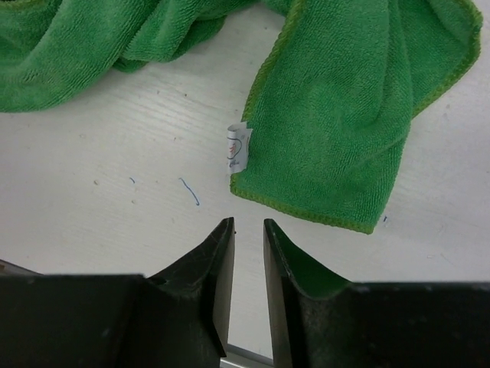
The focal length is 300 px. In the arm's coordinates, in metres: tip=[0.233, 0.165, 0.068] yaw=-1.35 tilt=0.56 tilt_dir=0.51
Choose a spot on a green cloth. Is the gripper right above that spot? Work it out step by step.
Green cloth: at (353, 68)
Going straight down, the gripper lands at: (260, 194)
Error right in the image ≈ 0.045 m
Error up in the image ≈ 0.073 m
Image right, in the arm's axes = (cos(yaw), sin(yaw)) = (cos(-1.35), sin(-1.35)) = (0.219, -0.976)
Image up, in the arm's axes = (-sin(yaw), cos(yaw)) = (0.976, 0.219)
Move = error right · image right + error up · image up = 0.045 · (0.219, -0.976) + 0.073 · (0.976, 0.219) = (0.081, -0.028) m
Target = tip + move = (0.233, 0.165) + (0.081, -0.028) = (0.314, 0.137) m
Length of the move = √(0.081² + (-0.028)²) = 0.086 m
Lined up (within 0.02 m)? 0.086 ≥ 0.02, so no
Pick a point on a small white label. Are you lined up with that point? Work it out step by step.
Small white label: at (239, 133)
Going straight down, the gripper lands at: (260, 194)
Error right in the image ≈ -0.009 m
Error up in the image ≈ 0.040 m
Image right, in the arm's axes = (cos(yaw), sin(yaw)) = (cos(-1.35), sin(-1.35)) = (0.219, -0.976)
Image up, in the arm's axes = (-sin(yaw), cos(yaw)) = (0.976, 0.219)
Move = error right · image right + error up · image up = -0.009 · (0.219, -0.976) + 0.040 · (0.976, 0.219) = (0.037, 0.018) m
Target = tip + move = (0.233, 0.165) + (0.037, 0.018) = (0.270, 0.183) m
Length of the move = √(0.037² + 0.018²) = 0.041 m
Lined up (within 0.02 m)? 0.041 ≥ 0.02, so no
